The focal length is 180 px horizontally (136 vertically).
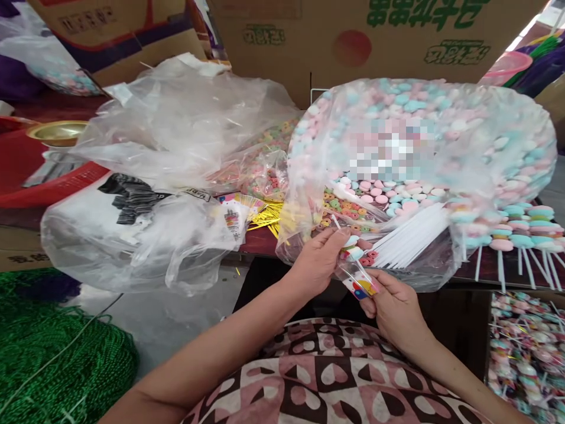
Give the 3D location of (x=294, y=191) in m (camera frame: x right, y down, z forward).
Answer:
(0.026, -0.056, 0.369)

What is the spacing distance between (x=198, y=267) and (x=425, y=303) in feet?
2.93

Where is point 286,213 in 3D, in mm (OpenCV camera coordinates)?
(11, 3, 361)

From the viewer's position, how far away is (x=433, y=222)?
29.5 cm

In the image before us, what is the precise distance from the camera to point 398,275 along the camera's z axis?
0.28 m

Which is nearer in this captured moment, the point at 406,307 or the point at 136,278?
the point at 406,307

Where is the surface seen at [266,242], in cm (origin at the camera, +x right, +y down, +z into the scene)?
(-2.8, 7.5, 35.7)

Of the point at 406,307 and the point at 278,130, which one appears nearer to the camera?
the point at 406,307

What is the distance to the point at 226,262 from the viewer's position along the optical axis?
93.5 cm

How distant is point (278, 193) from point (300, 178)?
0.06 meters

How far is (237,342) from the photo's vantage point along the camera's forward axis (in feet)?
0.75

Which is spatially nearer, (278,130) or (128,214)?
(128,214)

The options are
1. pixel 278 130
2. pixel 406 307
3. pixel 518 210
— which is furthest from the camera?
pixel 278 130

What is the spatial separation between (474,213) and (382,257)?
0.19 metres

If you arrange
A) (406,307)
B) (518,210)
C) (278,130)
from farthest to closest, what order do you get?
1. (278,130)
2. (518,210)
3. (406,307)

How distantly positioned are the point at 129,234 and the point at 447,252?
574 mm

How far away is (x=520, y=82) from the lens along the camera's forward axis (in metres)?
1.22

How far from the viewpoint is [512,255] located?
0.913 ft

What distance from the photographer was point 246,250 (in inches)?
13.94

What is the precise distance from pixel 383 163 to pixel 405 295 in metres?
0.30

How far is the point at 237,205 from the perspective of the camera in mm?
396

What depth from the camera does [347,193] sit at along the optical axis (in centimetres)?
36.9

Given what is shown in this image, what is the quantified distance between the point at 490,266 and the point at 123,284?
61.6 centimetres
